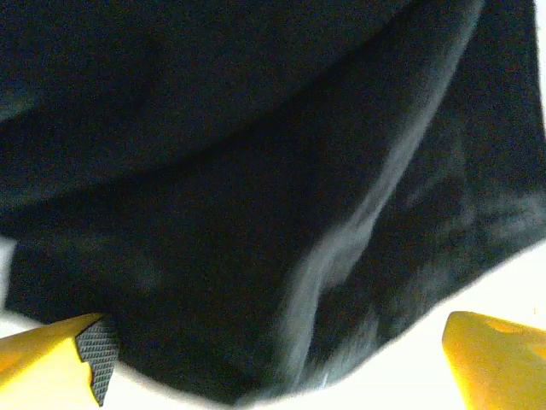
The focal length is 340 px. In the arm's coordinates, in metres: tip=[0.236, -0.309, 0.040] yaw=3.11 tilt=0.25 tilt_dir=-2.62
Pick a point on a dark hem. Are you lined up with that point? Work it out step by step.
Dark hem: at (294, 376)
Going straight down, the gripper lands at: (274, 317)
Gap right in the picture ≈ 0.007 m
Gap up in the picture ≈ -0.025 m
Picture right, in the arm's axes = (cos(yaw), sin(yaw)) = (cos(3.11), sin(3.11)) = (-1.000, 0.032)
Picture up, in the arm's axes = (-sin(yaw), cos(yaw)) = (-0.032, -1.000)
Move = gap right × picture right + gap up × picture up = 0.007 × (-1.000, 0.032) + (-0.025) × (-0.032, -1.000) = (-0.006, 0.025) m
New position = tip + move = (0.236, -0.309) + (-0.006, 0.025) = (0.230, -0.284) m
Distance to move = √((-0.006)² + 0.025²) = 0.026 m
Lined up (within 0.02 m)? 0.026 ≥ 0.02, so no
